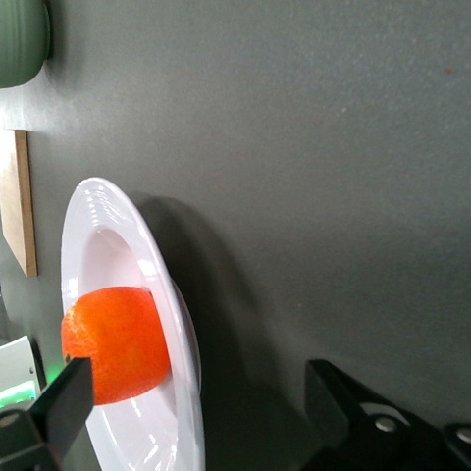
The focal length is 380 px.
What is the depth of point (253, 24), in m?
0.15
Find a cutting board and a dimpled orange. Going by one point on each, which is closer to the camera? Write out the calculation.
Cutting board: pixel (11, 141), depth ≈ 60.3 cm
Dimpled orange: pixel (111, 326), depth ≈ 20.2 cm
Comparison: 20.2 < 60.3
Closer: dimpled orange
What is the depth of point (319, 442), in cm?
14.6
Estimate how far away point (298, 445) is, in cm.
15.6
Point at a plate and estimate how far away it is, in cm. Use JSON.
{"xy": [152, 431], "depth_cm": 24.2}
